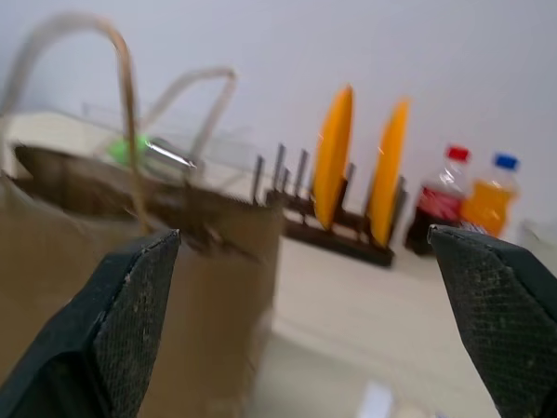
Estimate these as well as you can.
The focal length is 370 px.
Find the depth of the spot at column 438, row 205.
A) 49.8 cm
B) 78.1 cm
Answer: A
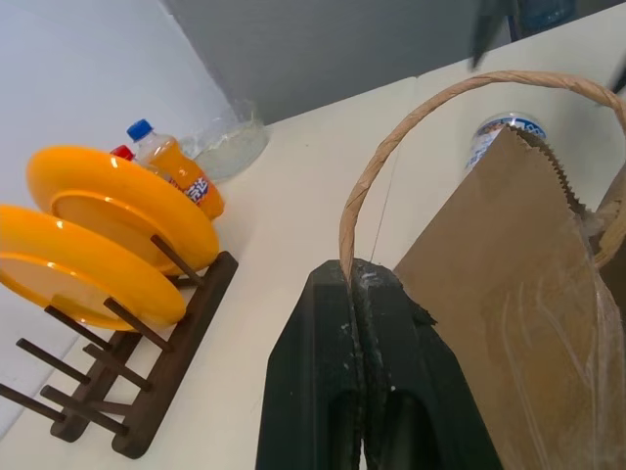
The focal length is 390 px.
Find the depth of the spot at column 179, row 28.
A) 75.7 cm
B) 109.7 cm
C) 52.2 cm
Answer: A
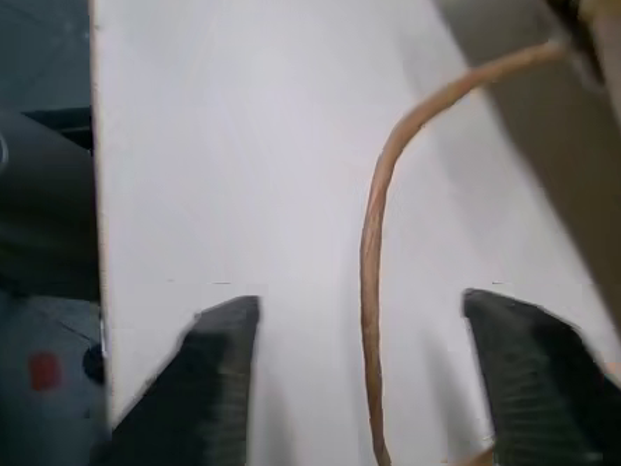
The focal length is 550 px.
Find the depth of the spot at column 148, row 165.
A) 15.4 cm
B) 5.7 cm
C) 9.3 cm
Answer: A
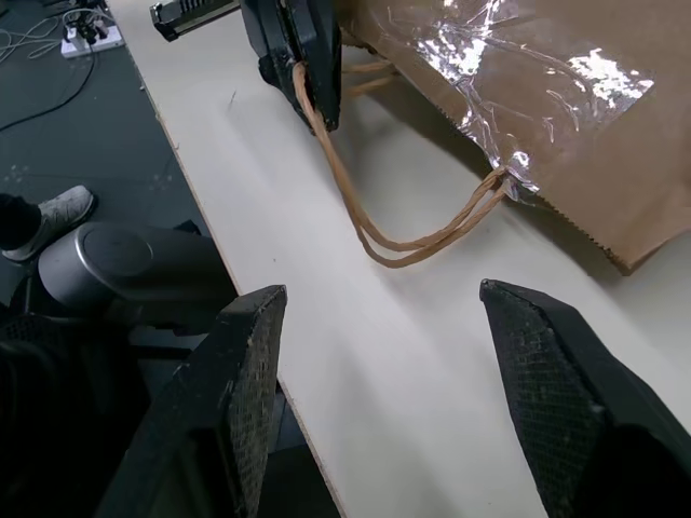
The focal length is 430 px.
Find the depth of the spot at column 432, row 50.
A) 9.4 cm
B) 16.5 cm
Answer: B
